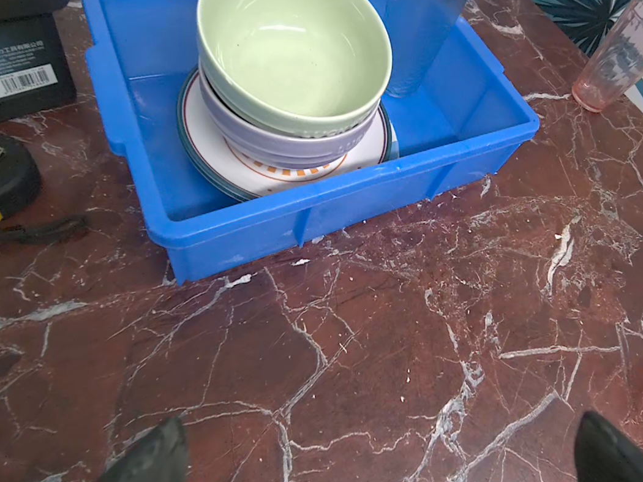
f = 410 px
1. how much do i slide the jaws over and up or down so they're lined up on the bluish tumbler near <420, 21>
Adjust 4.8 cm right and 4.7 cm up.
2. how much do i slide the jaws over and up or down so they're lined up on the pale green bowl near <296, 35>
Adjust 7.5 cm left and 4.1 cm up.
3. The plastic bin near <346, 212>: nearer than 17 cm to the end effector's fingertips?
Nope
4. To center the gripper on the lavender bowl near <296, 142>, go left or right?
Left.
5. how far ahead of the gripper tips is the lavender bowl near <296, 142> along its axis
About 23.9 cm.
